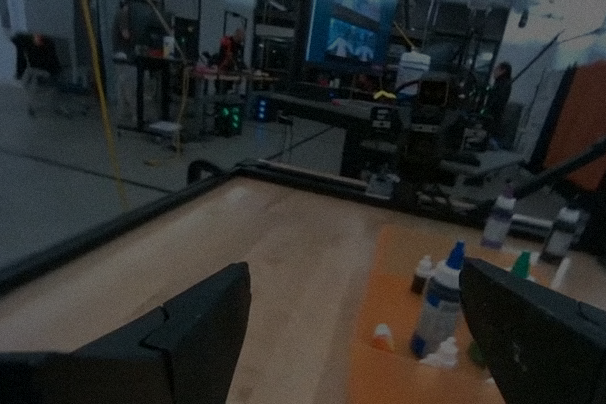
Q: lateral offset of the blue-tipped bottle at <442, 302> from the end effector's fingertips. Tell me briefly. My estimate is 10.0 centimeters to the right.
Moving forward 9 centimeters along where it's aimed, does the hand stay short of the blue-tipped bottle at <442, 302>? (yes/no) Yes
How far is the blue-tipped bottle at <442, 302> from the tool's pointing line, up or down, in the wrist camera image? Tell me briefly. Around 13.5 centimeters down, I think.
